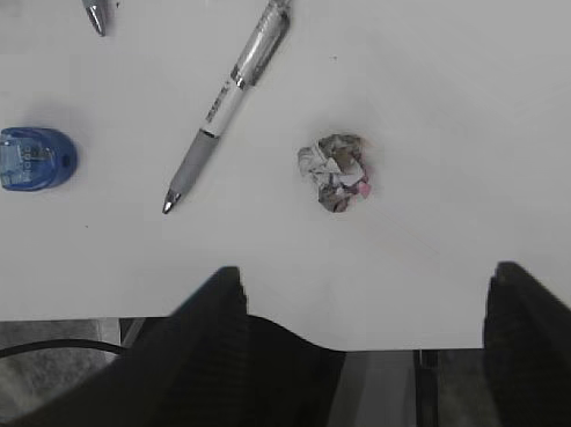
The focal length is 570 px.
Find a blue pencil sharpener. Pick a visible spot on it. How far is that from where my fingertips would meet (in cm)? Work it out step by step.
Where the fingertips would meet: pixel (362, 280), depth ≈ 12.1 cm
Blue pencil sharpener: pixel (37, 157), depth ≈ 32.5 cm
Forward = object depth − fingertip depth = 32.5 − 12.1 = 20.4 cm
Right of the fingertips ≈ -18.6 cm
Down from the fingertips ≈ -2.7 cm
Straight-line distance = √(forward² + right² + down²) = √(20.4² + (-18.6)² + (-2.7)²) = 27.7 cm
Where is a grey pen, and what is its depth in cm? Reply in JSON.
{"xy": [269, 32], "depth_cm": 31.3}
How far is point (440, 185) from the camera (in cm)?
32.1
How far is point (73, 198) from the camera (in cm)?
34.3
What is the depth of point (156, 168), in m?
0.336
